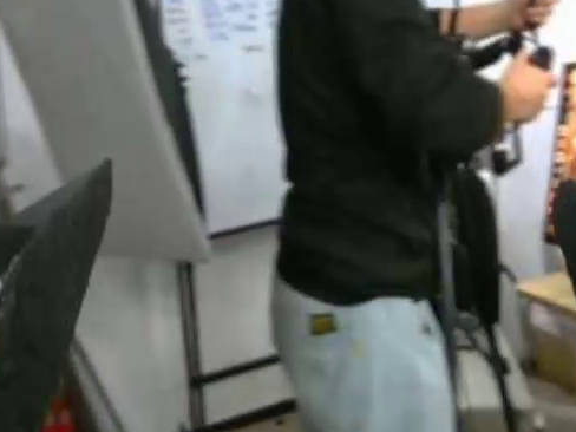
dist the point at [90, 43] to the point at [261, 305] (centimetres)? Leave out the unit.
154.9
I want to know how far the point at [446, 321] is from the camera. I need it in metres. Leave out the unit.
1.158
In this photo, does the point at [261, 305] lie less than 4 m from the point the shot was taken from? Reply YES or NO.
YES
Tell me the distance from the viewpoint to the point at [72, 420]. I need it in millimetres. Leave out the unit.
2533
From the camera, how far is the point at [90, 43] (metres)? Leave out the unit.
1.420
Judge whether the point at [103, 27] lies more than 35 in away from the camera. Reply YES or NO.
YES
